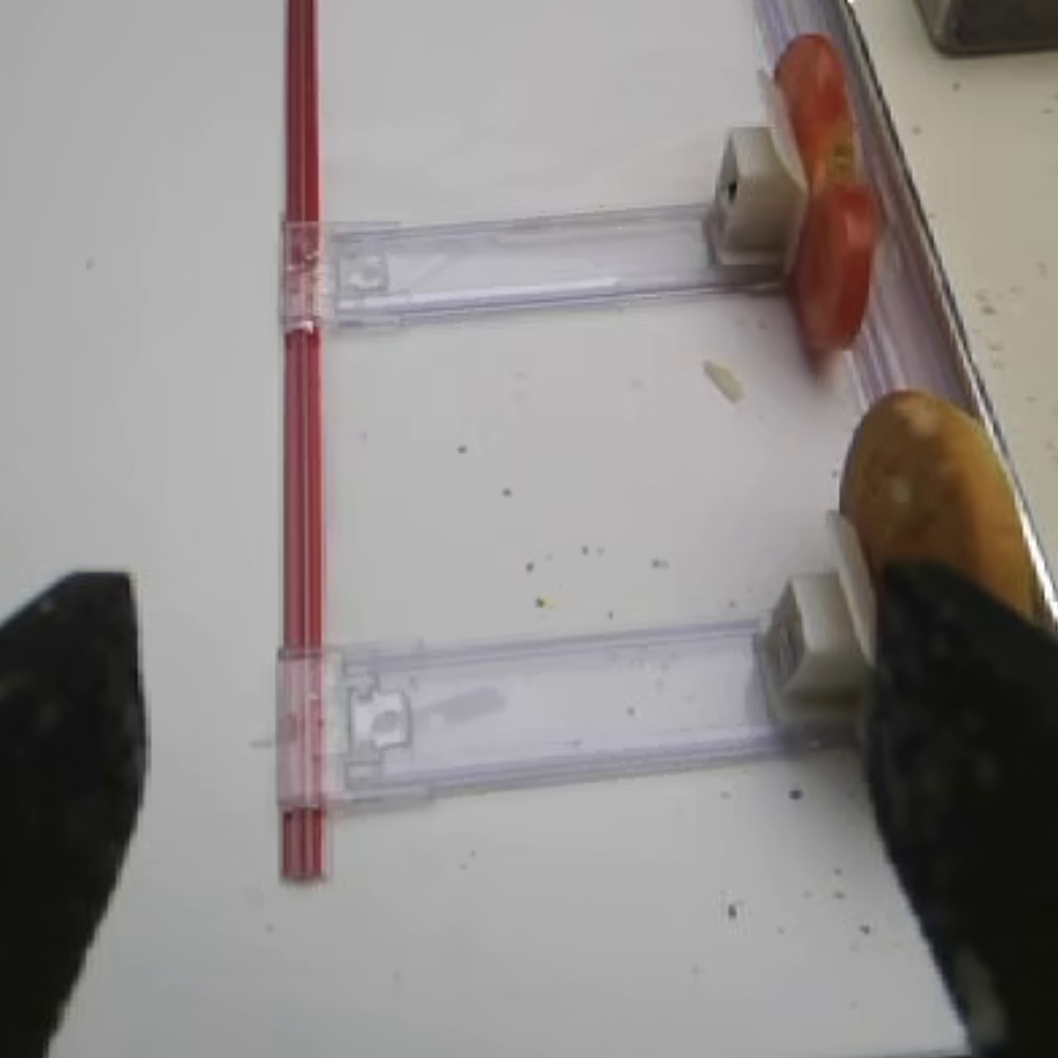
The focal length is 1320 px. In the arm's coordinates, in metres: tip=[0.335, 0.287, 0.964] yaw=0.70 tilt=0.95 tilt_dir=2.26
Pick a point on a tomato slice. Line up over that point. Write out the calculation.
Tomato slice: at (840, 225)
Spot straight below the gripper: (486, 993)
Error right in the picture ≈ 0.092 m
Error up in the picture ≈ 0.175 m
Picture right, in the arm's axes = (cos(yaw), sin(yaw)) = (cos(0.70), sin(0.70)) = (0.765, 0.644)
Picture up, in the arm's axes = (-sin(yaw), cos(yaw)) = (-0.644, 0.765)
Move = error right × picture right + error up × picture up = 0.092 × (0.765, 0.644) + 0.175 × (-0.644, 0.765) = (-0.042, 0.193) m
Target = tip + move = (0.335, 0.287) + (-0.042, 0.193) = (0.293, 0.480) m
Distance to move = √((-0.042)² + 0.193²) = 0.198 m
Already lined up (within 0.02 m)? 0.198 ≥ 0.02, so no
